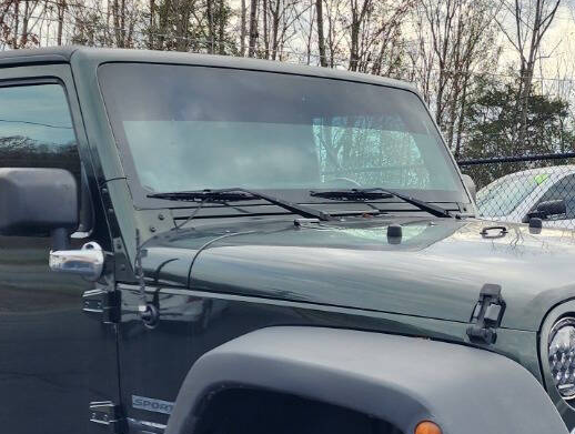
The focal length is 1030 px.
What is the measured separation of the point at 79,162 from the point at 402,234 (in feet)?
3.40

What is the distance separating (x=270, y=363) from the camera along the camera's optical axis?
2.49 metres

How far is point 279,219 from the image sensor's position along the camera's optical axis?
3.37 metres

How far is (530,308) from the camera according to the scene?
2316 mm

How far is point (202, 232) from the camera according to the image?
3.17 meters

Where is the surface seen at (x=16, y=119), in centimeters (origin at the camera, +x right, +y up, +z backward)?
(-91, 32, -368)

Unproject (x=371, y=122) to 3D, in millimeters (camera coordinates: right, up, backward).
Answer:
(324, 361, -4001)

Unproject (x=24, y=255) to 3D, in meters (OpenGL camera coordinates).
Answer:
(-0.84, -0.13, -3.48)

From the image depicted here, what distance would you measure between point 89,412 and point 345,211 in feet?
3.45

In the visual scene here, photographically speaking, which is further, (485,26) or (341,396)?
(485,26)

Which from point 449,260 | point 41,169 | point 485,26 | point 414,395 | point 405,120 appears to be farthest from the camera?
point 485,26

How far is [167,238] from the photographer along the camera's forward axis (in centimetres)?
313

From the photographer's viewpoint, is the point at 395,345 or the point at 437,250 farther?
the point at 437,250

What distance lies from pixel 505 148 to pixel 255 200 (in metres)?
23.9

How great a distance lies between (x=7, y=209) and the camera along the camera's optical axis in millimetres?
3012

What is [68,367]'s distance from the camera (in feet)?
11.0

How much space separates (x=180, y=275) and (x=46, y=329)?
2.23 feet

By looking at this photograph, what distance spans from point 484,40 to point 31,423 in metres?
24.8

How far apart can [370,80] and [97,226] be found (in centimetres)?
144

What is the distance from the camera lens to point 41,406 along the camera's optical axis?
3475mm

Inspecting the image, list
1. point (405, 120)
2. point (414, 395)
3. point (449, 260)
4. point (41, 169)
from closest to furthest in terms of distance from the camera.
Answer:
point (414, 395), point (449, 260), point (41, 169), point (405, 120)

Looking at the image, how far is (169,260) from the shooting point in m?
3.03

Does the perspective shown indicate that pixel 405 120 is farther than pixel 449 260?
Yes
